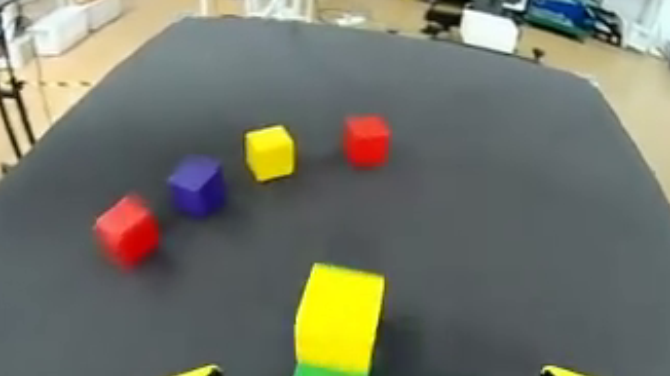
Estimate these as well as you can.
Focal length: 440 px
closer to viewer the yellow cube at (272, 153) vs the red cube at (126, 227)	The red cube.
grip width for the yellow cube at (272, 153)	4 cm.
